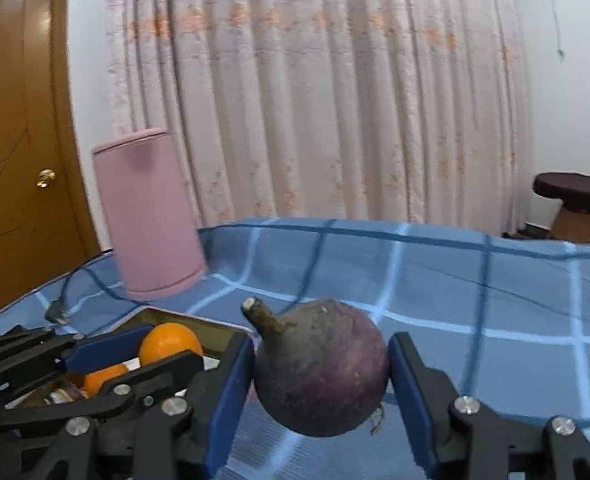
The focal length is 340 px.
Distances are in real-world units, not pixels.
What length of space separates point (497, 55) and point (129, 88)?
2.05 m

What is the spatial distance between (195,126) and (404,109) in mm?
905

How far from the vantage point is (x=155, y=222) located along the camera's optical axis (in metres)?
0.43

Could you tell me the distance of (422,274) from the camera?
1.153 ft

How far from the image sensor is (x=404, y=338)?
0.11 metres

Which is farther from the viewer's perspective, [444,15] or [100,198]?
[444,15]

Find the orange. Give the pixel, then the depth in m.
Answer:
(171, 345), 0.161 m

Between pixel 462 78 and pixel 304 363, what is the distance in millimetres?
1967

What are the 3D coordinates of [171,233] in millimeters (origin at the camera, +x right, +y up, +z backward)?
(-170, 11, -447)

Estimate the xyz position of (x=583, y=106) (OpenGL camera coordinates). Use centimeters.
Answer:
(191.4, 94.3, -153.8)

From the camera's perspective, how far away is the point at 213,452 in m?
0.07

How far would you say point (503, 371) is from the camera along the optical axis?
22.7cm

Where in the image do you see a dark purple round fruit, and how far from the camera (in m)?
(323, 378), 0.094 m

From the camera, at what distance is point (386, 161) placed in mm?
1386

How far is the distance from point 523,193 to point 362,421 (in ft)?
8.35

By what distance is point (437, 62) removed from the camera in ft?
4.70

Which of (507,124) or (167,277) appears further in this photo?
(507,124)

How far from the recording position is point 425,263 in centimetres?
35.7

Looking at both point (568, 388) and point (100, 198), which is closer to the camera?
point (568, 388)
